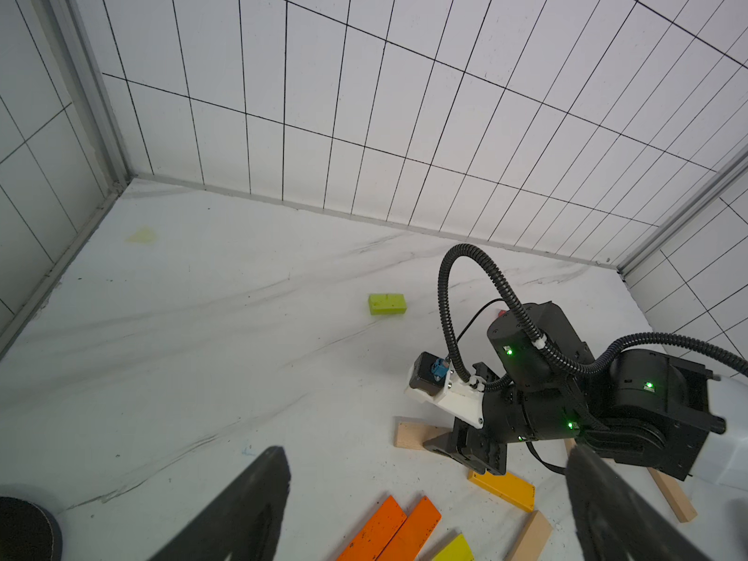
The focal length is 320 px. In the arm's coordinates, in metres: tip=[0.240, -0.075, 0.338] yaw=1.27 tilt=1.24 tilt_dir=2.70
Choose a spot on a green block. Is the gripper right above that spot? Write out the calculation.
Green block: pixel (386, 303)
Spot straight below the gripper: (305, 555)
Offset right in the picture ≈ 0.057 m
Offset up in the picture ≈ 0.300 m
Picture right, in the arm's axes = (cos(yaw), sin(yaw)) = (cos(1.27), sin(1.27)) = (0.296, 0.955)
Picture up, in the arm's axes = (-sin(yaw), cos(yaw)) = (-0.955, 0.296)
Move = offset right * picture right + offset up * picture up = 0.057 * (0.296, 0.955) + 0.300 * (-0.955, 0.296) = (-0.270, 0.143) m
Goal = tip + move = (0.240, -0.075) + (-0.270, 0.143) = (-0.030, 0.068) m
Length of the move = sqrt((-0.270)^2 + 0.143^2) = 0.306 m
Lined up (within 0.02 m)? 0.306 >= 0.02, so no
